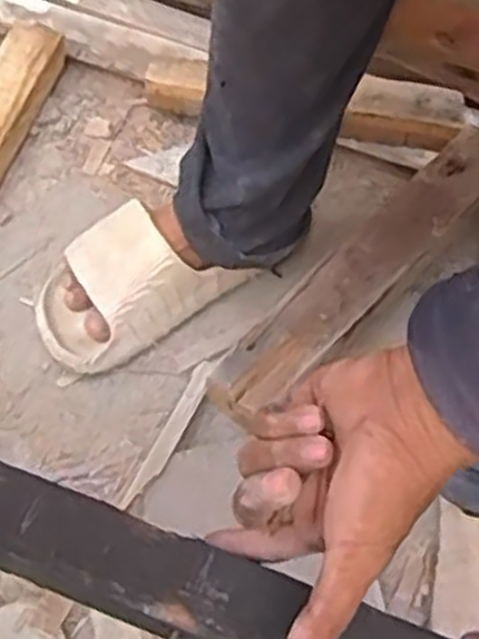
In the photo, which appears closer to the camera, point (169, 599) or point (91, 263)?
point (169, 599)

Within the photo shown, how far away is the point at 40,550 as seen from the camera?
0.459 meters

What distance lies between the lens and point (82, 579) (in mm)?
453

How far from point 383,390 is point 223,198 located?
1.386 feet

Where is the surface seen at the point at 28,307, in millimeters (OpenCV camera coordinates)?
(-209, -11, 877)

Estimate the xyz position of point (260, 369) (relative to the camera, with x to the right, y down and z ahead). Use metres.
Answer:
(0.018, 0.045, 0.784)

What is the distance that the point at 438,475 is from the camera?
1.269 ft

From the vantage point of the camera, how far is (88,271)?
824 millimetres

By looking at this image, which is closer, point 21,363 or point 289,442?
point 289,442

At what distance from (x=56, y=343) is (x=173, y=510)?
197 mm

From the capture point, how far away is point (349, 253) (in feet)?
2.761

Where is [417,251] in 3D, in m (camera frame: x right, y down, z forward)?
(0.172, -0.066, 0.858)

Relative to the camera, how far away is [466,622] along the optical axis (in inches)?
26.37

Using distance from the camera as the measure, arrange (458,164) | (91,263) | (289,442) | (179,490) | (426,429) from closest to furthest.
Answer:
(426,429) < (289,442) < (179,490) < (91,263) < (458,164)

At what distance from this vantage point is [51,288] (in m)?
0.846

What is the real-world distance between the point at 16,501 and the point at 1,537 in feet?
0.069

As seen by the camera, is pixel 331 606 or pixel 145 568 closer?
pixel 331 606

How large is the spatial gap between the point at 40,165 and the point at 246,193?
0.286m

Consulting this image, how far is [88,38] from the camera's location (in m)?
1.080

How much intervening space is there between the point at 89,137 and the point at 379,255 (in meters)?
0.356

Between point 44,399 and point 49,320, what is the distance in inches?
2.99

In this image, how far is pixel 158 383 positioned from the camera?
0.822 meters

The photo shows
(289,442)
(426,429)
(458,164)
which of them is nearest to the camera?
(426,429)
